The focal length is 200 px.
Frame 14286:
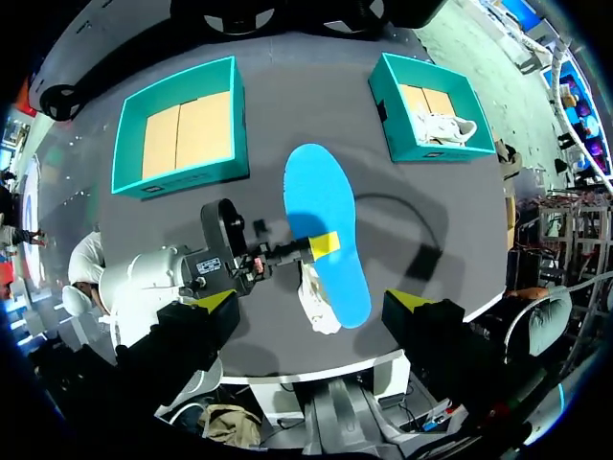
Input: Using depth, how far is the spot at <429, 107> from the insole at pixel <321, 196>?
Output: That's roughly 62.2 cm.
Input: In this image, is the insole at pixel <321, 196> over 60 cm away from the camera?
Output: no
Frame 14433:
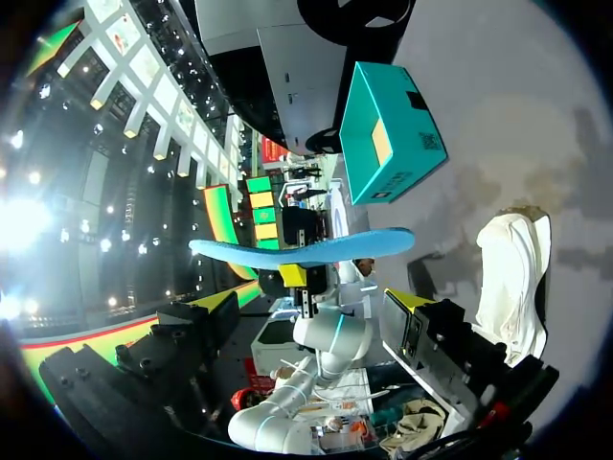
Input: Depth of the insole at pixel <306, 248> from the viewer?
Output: That's 19.4 cm.
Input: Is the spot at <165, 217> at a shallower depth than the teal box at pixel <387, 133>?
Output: no
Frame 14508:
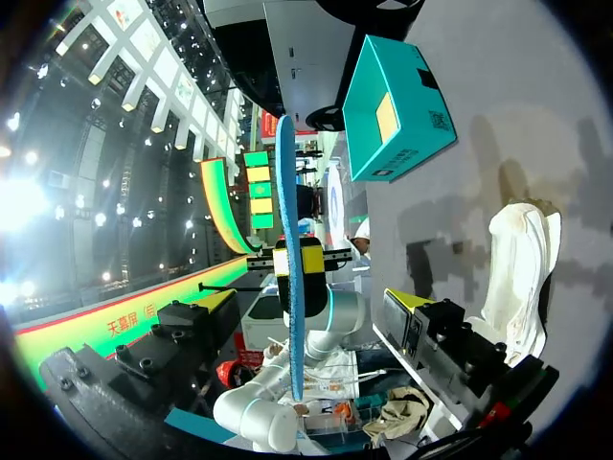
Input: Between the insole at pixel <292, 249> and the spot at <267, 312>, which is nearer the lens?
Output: Looks like the insole at pixel <292, 249>.
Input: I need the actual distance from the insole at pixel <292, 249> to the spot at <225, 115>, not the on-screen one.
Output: Estimated: 870.9 cm.
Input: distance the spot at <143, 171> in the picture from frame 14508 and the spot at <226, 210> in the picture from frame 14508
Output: About 346.8 cm.
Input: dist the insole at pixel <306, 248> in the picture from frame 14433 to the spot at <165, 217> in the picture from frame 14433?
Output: My estimate is 671.9 cm.
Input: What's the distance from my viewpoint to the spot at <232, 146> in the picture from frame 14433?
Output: 753.0 cm.
